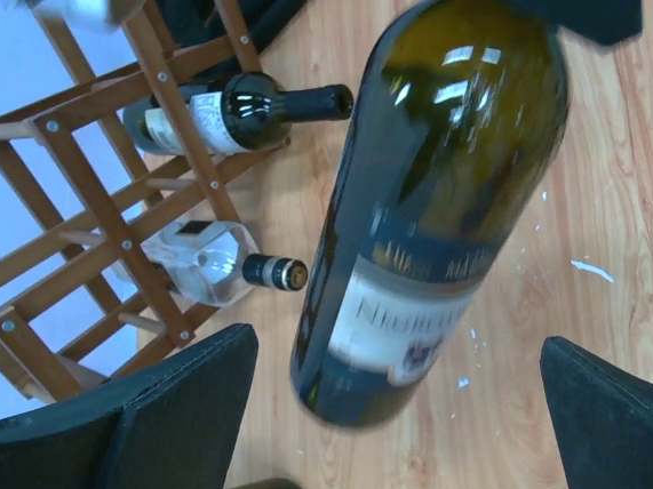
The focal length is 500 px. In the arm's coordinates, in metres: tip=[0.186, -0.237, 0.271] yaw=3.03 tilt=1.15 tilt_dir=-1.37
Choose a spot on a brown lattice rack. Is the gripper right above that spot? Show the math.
Brown lattice rack: at (96, 239)
Going straight down, the gripper lands at: (597, 360)
Offset right in the image: about -0.380 m
Offset up in the image: about 0.098 m
Image right, in the arm's axes = (cos(yaw), sin(yaw)) = (cos(3.03), sin(3.03)) = (-0.994, 0.111)
Image up, in the arm's axes = (-sin(yaw), cos(yaw)) = (-0.111, -0.994)
Move = offset right * image right + offset up * image up = -0.380 * (-0.994, 0.111) + 0.098 * (-0.111, -0.994) = (0.367, -0.140) m
New position = tip + move = (0.186, -0.237) + (0.367, -0.140) = (0.553, -0.377) m
Length of the move = sqrt(0.367^2 + (-0.140)^2) = 0.393 m
Lined up (within 0.02 m)? 0.393 >= 0.02, so no
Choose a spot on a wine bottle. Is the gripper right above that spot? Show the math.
Wine bottle: at (463, 99)
Going straight down, the gripper lands at: (597, 360)
Offset right in the image: about 0.020 m (measured in the arm's xy plane; from this camera angle, the point appears left of the landing spot)
Offset up in the image: about 0.077 m
Image right, in the arm's axes = (cos(yaw), sin(yaw)) = (cos(3.03), sin(3.03)) = (-0.994, 0.111)
Image up, in the arm's axes = (-sin(yaw), cos(yaw)) = (-0.111, -0.994)
Move = offset right * image right + offset up * image up = 0.020 * (-0.994, 0.111) + 0.077 * (-0.111, -0.994) = (-0.028, -0.074) m
New position = tip + move = (0.186, -0.237) + (-0.028, -0.074) = (0.158, -0.311) m
Length of the move = sqrt((-0.028)^2 + (-0.074)^2) = 0.079 m
Lined up (within 0.02 m)? 0.079 >= 0.02, so no
